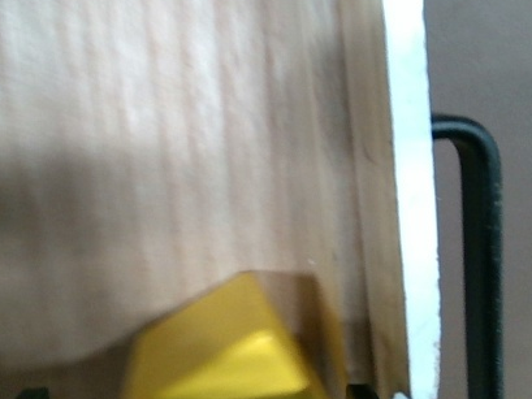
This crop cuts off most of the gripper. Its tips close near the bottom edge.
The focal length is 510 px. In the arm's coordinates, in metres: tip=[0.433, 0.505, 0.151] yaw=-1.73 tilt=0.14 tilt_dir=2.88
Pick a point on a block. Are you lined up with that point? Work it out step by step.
Block: at (224, 398)
Going straight down, the gripper lands at: (198, 394)
Gap right in the picture ~ 0.008 m
Gap up in the picture ~ 0.006 m
Picture right, in the arm's axes = (cos(yaw), sin(yaw)) = (cos(-1.73), sin(-1.73)) = (-0.159, -0.987)
Picture up, in the arm's axes = (-sin(yaw), cos(yaw)) = (0.987, -0.159)
Move = gap right * picture right + gap up * picture up = 0.008 * (-0.159, -0.987) + 0.006 * (0.987, -0.159) = (0.005, -0.009) m
Target = tip + move = (0.433, 0.505) + (0.005, -0.009) = (0.438, 0.496) m
Length of the move = sqrt(0.005**2 + (-0.009)**2) = 0.010 m
Lined up (within 0.02 m)? 0.010 < 0.02, so yes
